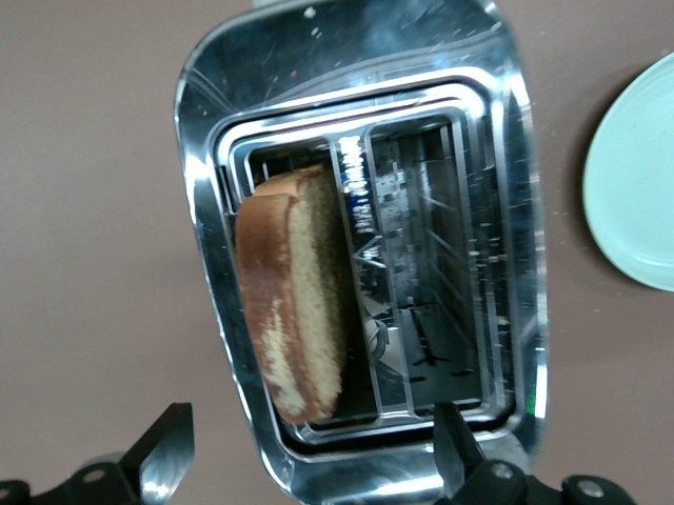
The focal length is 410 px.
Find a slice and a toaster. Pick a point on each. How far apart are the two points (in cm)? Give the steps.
Slice: pixel (296, 281), depth ~ 15.0 cm
Toaster: pixel (398, 94), depth ~ 16.3 cm
Difference in the image plane ~ 8.4 cm
Depth difference = 16.3 - 15.0 = 1.3 cm
Total distance = sqrt(difference in the image plane**2 + depth difference**2) = sqrt(8.4**2 + 1.3**2) = 8.5 cm
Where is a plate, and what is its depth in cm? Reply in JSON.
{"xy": [628, 181], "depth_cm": 33.7}
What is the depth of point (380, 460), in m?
0.202
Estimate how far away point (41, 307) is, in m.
0.387
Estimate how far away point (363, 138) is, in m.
0.169
